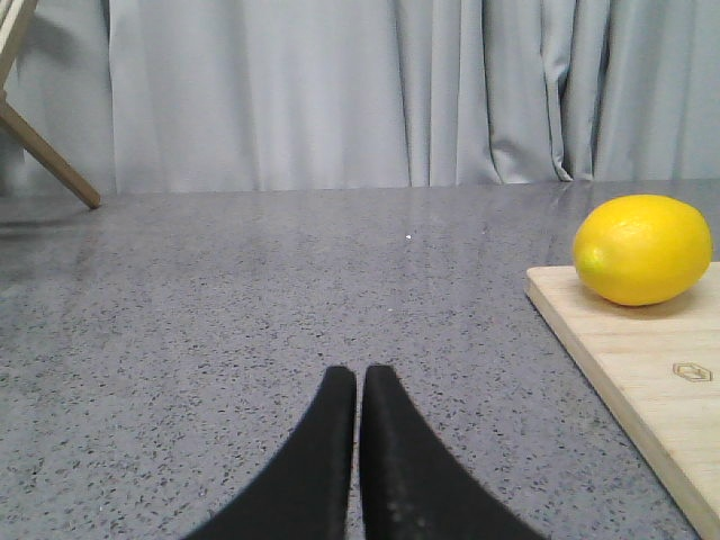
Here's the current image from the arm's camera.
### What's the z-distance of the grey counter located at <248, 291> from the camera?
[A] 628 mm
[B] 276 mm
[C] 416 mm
C

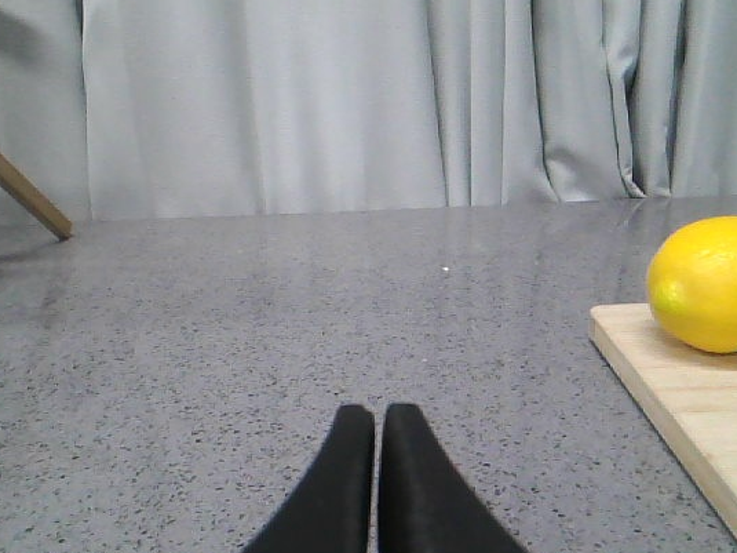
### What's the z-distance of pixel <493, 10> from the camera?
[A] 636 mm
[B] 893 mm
A

